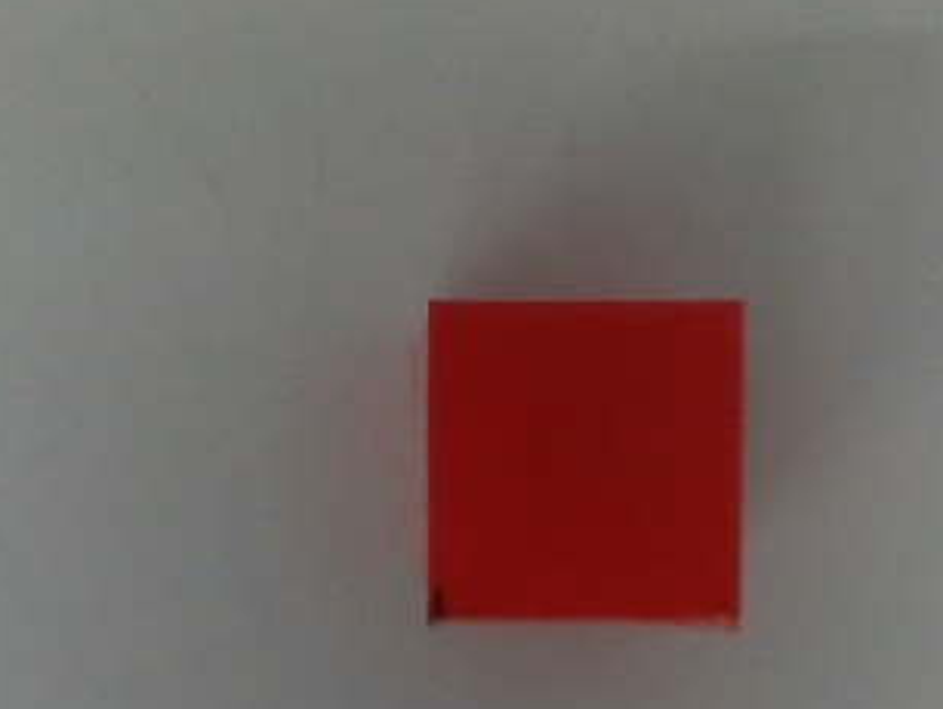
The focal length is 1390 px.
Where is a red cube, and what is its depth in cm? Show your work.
Location: (583, 389)
Opposite edges: (585, 303), (585, 618)
Apparent size = 618 - 303 = 315 px
True size ≈ 4.8 cm
Distance from the camera = focal length · true size / apparent size = 1390 · 4.8 / 315 = 21.2 cm
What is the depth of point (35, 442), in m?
0.260
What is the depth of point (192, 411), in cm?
26.0
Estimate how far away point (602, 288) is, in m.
0.259
